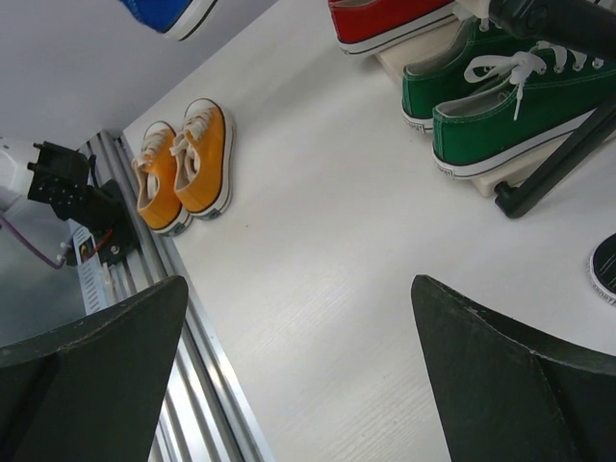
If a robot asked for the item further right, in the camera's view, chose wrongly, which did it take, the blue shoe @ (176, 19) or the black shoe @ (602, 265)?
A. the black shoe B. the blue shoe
B
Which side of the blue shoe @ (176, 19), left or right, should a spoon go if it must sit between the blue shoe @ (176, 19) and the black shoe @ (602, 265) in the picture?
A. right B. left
A
